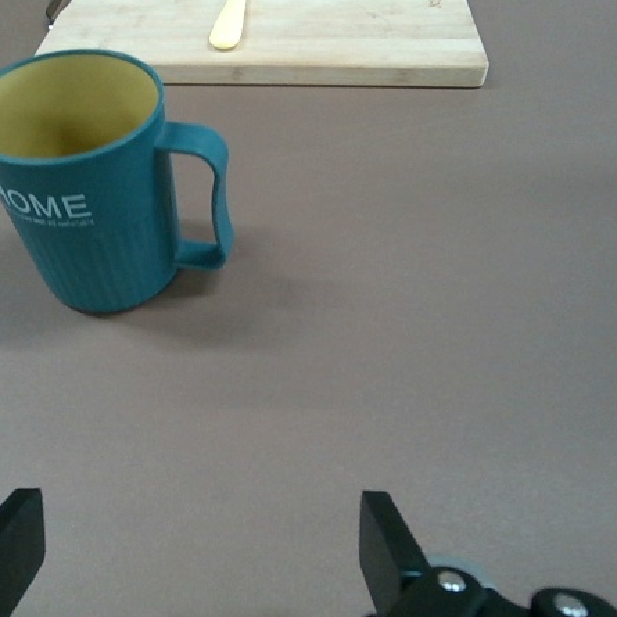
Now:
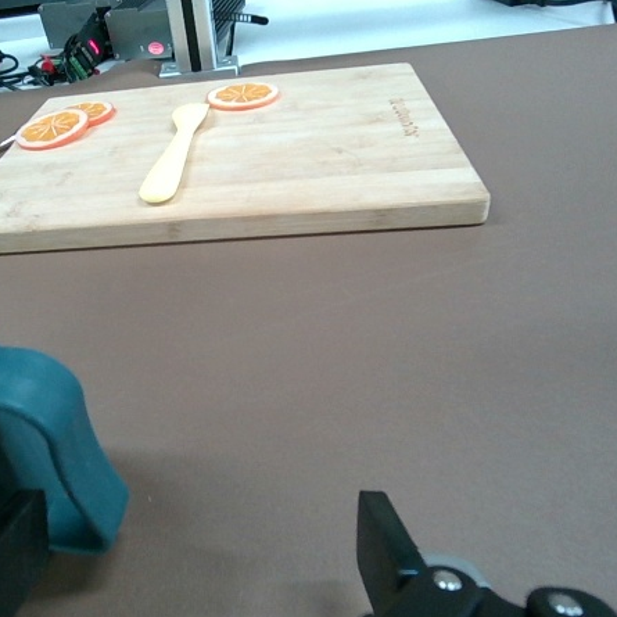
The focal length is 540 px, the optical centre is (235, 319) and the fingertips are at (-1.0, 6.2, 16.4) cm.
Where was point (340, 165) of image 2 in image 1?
[373, 29]
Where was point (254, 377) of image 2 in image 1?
[302, 183]
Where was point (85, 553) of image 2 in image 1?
[203, 269]
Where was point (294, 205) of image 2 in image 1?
[335, 60]
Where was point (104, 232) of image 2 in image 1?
[181, 70]
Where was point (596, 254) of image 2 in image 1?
[560, 116]
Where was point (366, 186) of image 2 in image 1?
[394, 48]
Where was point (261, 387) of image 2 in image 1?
[307, 190]
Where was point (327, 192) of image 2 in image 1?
[362, 50]
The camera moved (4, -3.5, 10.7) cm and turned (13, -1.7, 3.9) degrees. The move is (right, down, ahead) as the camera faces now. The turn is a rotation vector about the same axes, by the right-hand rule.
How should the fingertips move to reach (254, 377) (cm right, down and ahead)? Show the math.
Same point in image 1: (302, 183)
Lens distortion: small
With the camera's turn undone = (302, 183) rotated by (-13, 1.7, -3.9) degrees = (311, 303)
Parallax in y = 303 - 377 = -74 px
Pixels from centre = 303 - 319 = -16 px
Depth = (focal length · move down - pixels from centre · move ahead) / parallax = (540 · (-3.5) - (-16) · 10.7) / (-74) = (-1890 - (-171.2)) / (-74) = -1718.8 / (-74) = 23.2 cm
Right of the camera = (x - centre x) · depth / focal length = (254 - 235) · 23.2 / 540 = 0.8 cm
Down from the camera = (y - centre y) · depth / focal length = (377 - 319) · 23.2 / 540 = 2.5 cm
From the fingertips = (right, down, depth) - fingertips = (0.8, 2.5, 23.2) - (-1.0, 6.2, 16.4) = (1.8, -3.7, 6.8) cm
Between the fingers? no
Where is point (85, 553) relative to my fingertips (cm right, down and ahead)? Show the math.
Same point in image 1: (203, 269)
Lens distortion: small
With the camera's turn undone = (203, 269) rotated by (-13, 1.7, -3.9) degrees = (220, 394)
Parallax in y = 394 - 553 = -159 px
Pixels from centre = 394 - 319 = 75 px
Depth = (focal length · move down - pixels from centre · move ahead) / parallax = (540 · (-3.5) - 75 · 10.7) / (-159) = (-1890 - 802.5) / (-159) = -2692.5 / (-159) = 16.9 cm
Right of the camera = (x - centre x) · depth / focal length = (85 - 235) · 16.9 / 540 = -4.7 cm
Down from the camera = (y - centre y) · depth / focal length = (553 - 319) · 16.9 / 540 = 7.3 cm
From the fingertips = (right, down, depth) - fingertips = (-4.7, 7.3, 16.9) - (-1.0, 6.2, 16.4) = (-3.7, 1.1, 0.5) cm
Between the fingers? maybe
